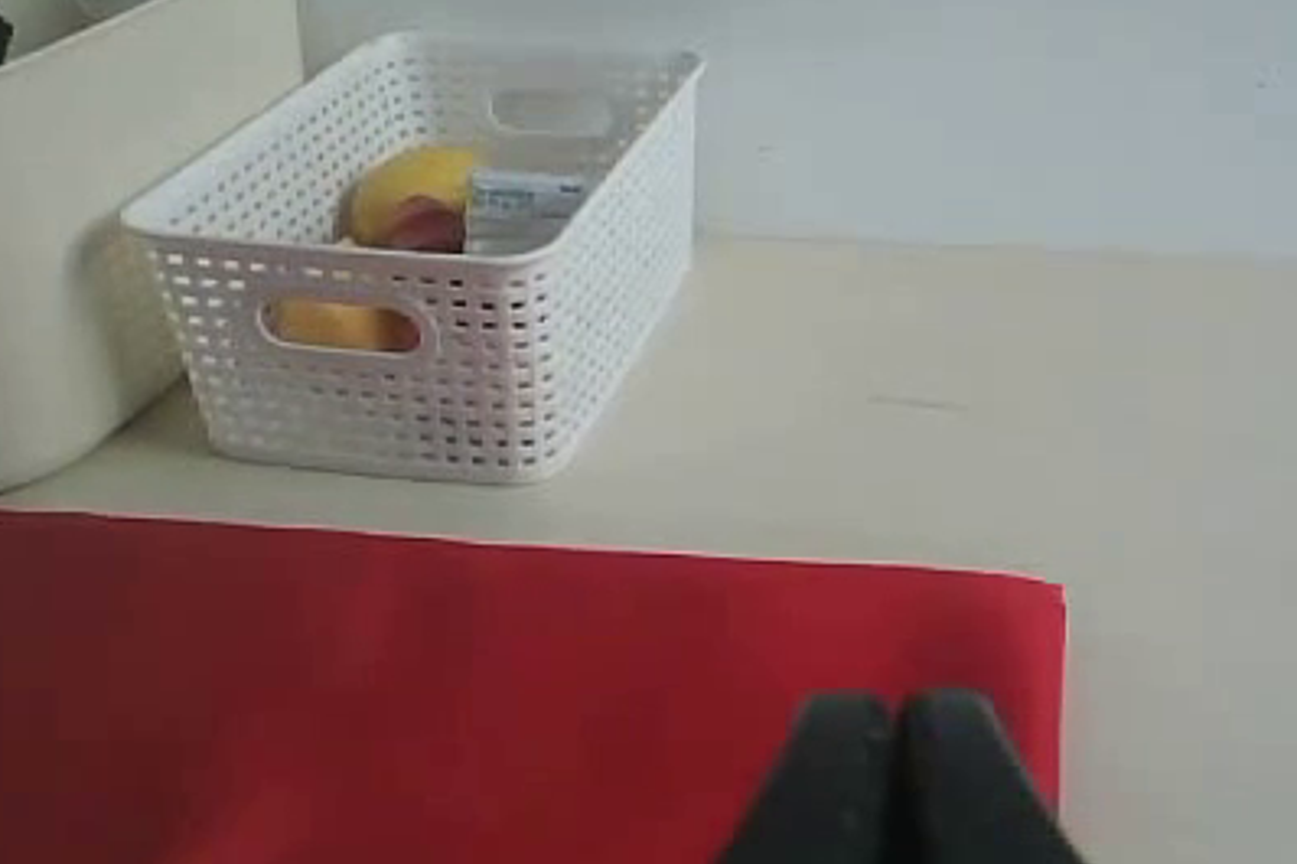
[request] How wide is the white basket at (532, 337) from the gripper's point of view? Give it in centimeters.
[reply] 21 cm
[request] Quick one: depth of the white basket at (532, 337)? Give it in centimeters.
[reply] 52 cm
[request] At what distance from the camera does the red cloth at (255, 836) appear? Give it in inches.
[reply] 16 in
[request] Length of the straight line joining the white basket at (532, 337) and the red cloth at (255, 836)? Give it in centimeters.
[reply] 18 cm
